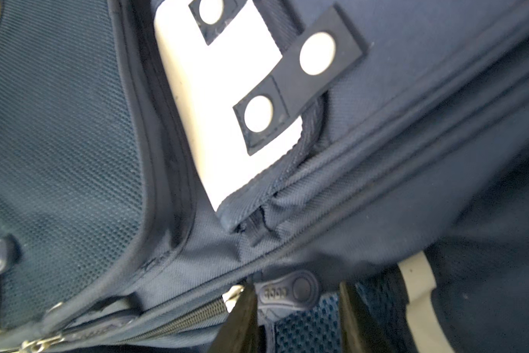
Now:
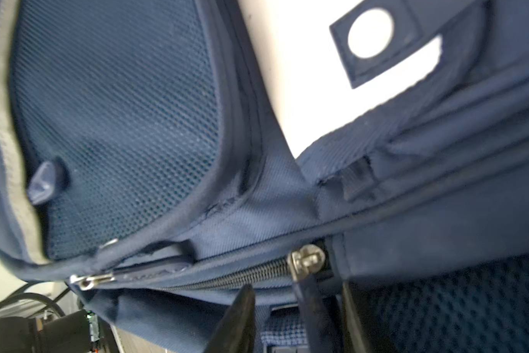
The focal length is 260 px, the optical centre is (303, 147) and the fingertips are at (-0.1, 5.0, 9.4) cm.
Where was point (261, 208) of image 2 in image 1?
[193, 257]
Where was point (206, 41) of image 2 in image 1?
[132, 127]
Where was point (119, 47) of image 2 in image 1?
[62, 132]
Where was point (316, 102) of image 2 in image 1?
[225, 167]
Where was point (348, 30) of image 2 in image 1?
[244, 110]
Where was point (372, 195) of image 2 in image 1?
[278, 236]
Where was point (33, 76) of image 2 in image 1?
out of view
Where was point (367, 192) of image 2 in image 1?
[266, 237]
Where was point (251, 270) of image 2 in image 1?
[191, 314]
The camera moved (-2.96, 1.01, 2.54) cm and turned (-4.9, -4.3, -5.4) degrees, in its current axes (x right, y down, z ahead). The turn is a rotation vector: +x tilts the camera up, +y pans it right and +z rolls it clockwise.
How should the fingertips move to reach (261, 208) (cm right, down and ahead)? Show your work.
Same point in image 1: (193, 257)
Lens distortion: small
Corrected for the turn = (193, 257) rotated by (4.9, 4.3, 5.4) degrees = (210, 220)
Disparity in x = 210 − 261 = -51 px
Pixels from centre = 210 − 303 = -93 px
Depth = (focal length × move right − pixels from centre × move ahead) ÷ disparity = (260 × (-2.96) − (-93) × 2.54) ÷ (-51) = (-769.6 − (-236.22)) ÷ (-51) = -533.38 ÷ (-51) = 10.5 cm
Right of the camera ≈ -1.7 cm
Down from the camera ≈ 2.3 cm
Offset = (right, down, depth) − fingertips = (-1.7, 2.3, 10.5) − (-0.1, 5.0, 9.4) = (-1.6, -2.7, 1.1) cm
If I closed now, would that point be between the fingertips? no
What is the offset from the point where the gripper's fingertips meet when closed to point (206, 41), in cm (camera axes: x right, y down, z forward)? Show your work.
Same point in image 1: (132, 127)
Lens distortion: small, but non-square pixels can throw off triangulation
Depth by eye ≈ 9.0 cm
Right of the camera ≈ -3.4 cm
Down from the camera ≈ -3.5 cm
Offset = (right, down, depth) − fingertips = (-3.4, -3.5, 9.0) − (-0.1, 5.0, 9.4) = (-3.3, -8.5, -0.4) cm
If I closed now, would that point be between the fingertips? no
